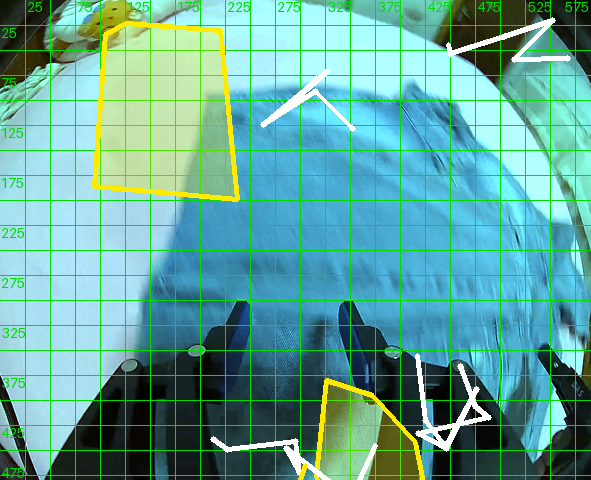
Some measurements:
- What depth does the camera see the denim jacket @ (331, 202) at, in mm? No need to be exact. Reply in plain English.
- Depth: 150 mm.
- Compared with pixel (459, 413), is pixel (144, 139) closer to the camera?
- no
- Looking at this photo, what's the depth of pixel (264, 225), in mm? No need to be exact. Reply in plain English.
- Estimated at 140 mm.
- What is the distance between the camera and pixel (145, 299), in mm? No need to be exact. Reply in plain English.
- Roughly 113 mm.
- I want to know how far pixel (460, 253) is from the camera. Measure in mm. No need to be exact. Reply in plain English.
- Its depth is about 157 mm.
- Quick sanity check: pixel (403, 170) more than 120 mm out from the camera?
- yes
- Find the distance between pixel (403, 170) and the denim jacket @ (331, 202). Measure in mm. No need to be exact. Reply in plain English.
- About 77 mm apart.
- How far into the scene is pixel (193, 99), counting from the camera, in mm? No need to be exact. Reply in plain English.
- Pixel (193, 99) sits about 188 mm away.
